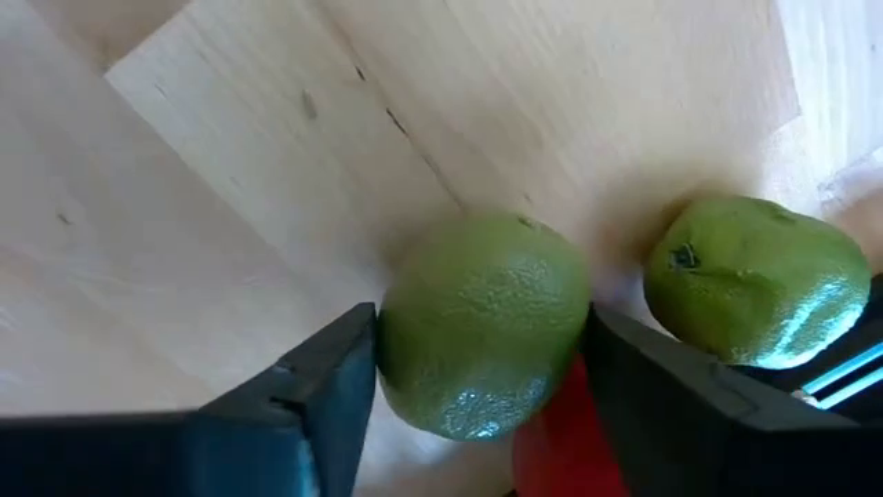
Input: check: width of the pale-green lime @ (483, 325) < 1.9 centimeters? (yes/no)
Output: no
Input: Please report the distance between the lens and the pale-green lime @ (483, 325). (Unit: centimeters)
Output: 9.0 centimeters
